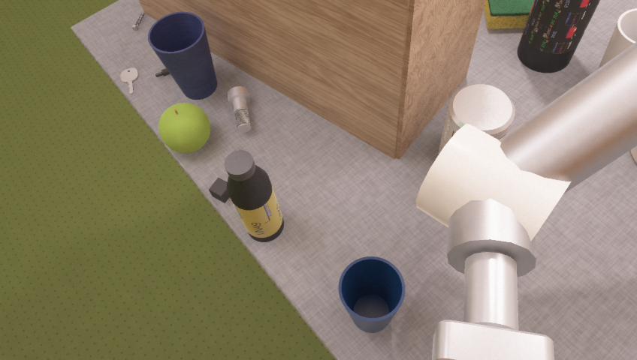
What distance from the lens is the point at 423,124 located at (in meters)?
0.688

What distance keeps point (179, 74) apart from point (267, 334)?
1008 millimetres

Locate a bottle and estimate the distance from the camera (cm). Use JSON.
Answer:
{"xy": [253, 197], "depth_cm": 54.2}

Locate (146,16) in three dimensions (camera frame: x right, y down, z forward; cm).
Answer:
(-29.4, -28.0, 86.6)

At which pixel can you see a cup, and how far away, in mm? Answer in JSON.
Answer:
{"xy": [189, 60], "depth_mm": 683}

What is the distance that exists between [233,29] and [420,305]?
44.3 centimetres

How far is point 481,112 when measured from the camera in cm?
57.6

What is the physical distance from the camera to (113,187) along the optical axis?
5.950 feet

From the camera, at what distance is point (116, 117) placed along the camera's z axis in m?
1.974

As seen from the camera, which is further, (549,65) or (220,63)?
(220,63)

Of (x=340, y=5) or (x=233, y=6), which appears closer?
(x=340, y=5)

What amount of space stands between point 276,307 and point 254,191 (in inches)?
42.46

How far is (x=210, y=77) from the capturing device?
741mm

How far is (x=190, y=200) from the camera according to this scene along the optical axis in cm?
176.0

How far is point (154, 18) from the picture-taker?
86.0cm

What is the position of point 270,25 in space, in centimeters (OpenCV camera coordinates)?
(-6.0, -19.3, 63.3)

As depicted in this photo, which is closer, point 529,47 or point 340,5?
point 340,5

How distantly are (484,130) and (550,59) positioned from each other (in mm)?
232

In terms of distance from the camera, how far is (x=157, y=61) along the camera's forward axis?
812 mm
